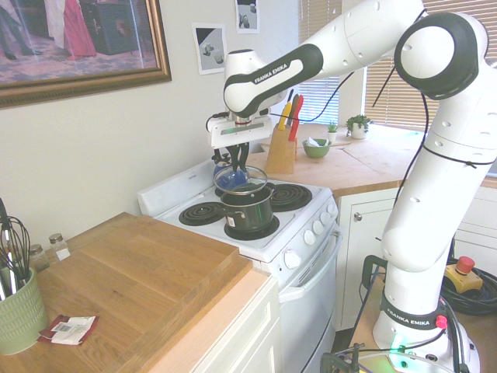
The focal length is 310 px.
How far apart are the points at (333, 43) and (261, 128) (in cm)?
37.6
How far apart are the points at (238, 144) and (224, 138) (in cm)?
5.8
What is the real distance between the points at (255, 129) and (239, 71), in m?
0.186
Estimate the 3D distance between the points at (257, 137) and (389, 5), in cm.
48.8
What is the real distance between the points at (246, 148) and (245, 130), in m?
0.062
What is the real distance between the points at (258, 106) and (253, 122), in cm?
19.5
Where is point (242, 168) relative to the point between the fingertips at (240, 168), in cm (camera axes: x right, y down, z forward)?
0.8, 0.1, -1.1
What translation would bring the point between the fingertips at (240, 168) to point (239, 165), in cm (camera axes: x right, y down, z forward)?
-0.2, -0.6, -2.1
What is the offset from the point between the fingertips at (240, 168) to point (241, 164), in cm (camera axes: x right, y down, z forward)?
0.3, -1.1, -2.1
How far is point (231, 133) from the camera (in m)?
0.878
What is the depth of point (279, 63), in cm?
61.9
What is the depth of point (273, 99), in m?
0.746
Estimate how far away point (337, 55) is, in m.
0.580
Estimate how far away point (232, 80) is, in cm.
69.5
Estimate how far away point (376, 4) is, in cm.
52.5
